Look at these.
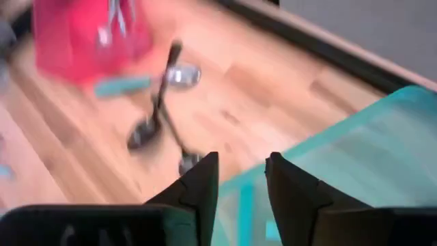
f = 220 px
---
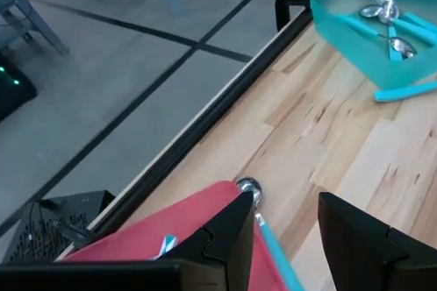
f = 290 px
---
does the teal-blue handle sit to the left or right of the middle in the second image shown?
right

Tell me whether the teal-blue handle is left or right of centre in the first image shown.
left

